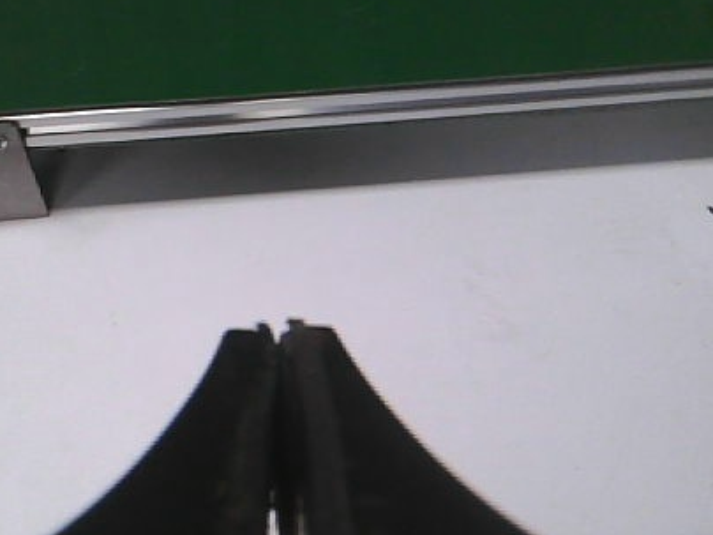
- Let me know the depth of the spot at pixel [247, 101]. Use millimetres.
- I'd say 327 millimeters.
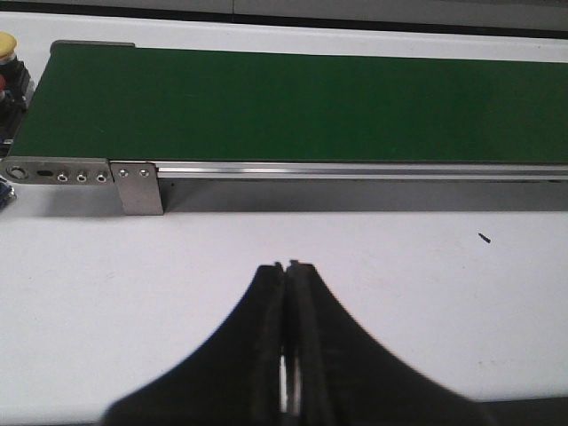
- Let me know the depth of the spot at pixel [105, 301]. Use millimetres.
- I'd say 341 millimeters.
